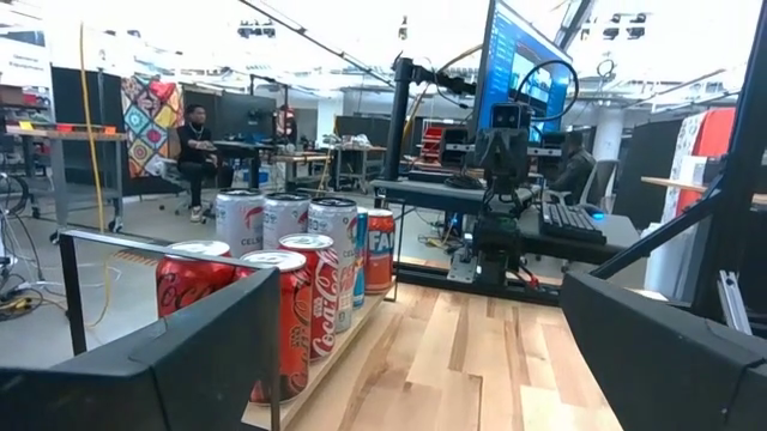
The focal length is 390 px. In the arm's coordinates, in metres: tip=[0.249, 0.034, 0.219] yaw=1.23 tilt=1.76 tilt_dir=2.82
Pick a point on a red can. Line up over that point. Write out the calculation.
Red can: at (189, 279)
Going straight down, the gripper lands: below the picture
Offset right in the picture ~ -0.165 m
Offset up in the picture ~ 0.196 m
Picture right, in the arm's axes = (cos(yaw), sin(yaw)) = (cos(1.23), sin(1.23)) = (0.334, 0.942)
Picture up, in the arm's axes = (-sin(yaw), cos(yaw)) = (-0.942, 0.334)
Move = offset right * picture right + offset up * picture up = -0.165 * (0.334, 0.942) + 0.196 * (-0.942, 0.334) = (-0.240, -0.090) m
New position = tip + move = (0.249, 0.034) + (-0.240, -0.090) = (0.009, -0.056) m
Length of the move = sqrt((-0.240)**2 + (-0.090)**2) = 0.256 m
Lined up to begin with (within 0.02 m)? 0.256 >= 0.02, so no
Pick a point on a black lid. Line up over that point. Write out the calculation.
Black lid: at (339, 202)
Going straight down, the gripper lands: below the picture
Offset right in the picture ~ -0.066 m
Offset up in the picture ~ 0.346 m
Picture right, in the arm's axes = (cos(yaw), sin(yaw)) = (cos(1.23), sin(1.23)) = (0.334, 0.942)
Picture up, in the arm's axes = (-sin(yaw), cos(yaw)) = (-0.942, 0.334)
Move = offset right * picture right + offset up * picture up = -0.066 * (0.334, 0.942) + 0.346 * (-0.942, 0.334) = (-0.348, 0.053) m
New position = tip + move = (0.249, 0.034) + (-0.348, 0.053) = (-0.099, 0.087) m
Length of the move = sqrt((-0.348)**2 + 0.053**2) = 0.352 m
Lined up to begin with (within 0.02 m)? 0.352 >= 0.02, so no
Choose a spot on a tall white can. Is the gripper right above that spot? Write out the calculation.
Tall white can: at (237, 201)
Going straight down, the gripper lands: below the picture
Offset right in the picture ~ -0.185 m
Offset up in the picture ~ 0.345 m
Picture right, in the arm's axes = (cos(yaw), sin(yaw)) = (cos(1.23), sin(1.23)) = (0.334, 0.942)
Picture up, in the arm's axes = (-sin(yaw), cos(yaw)) = (-0.942, 0.334)
Move = offset right * picture right + offset up * picture up = -0.185 * (0.334, 0.942) + 0.345 * (-0.942, 0.334) = (-0.387, -0.059) m
New position = tip + move = (0.249, 0.034) + (-0.387, -0.059) = (-0.138, -0.025) m
Length of the move = sqrt((-0.387)**2 + (-0.059)**2) = 0.391 m
Lined up (within 0.02 m)? 0.391 >= 0.02, so no
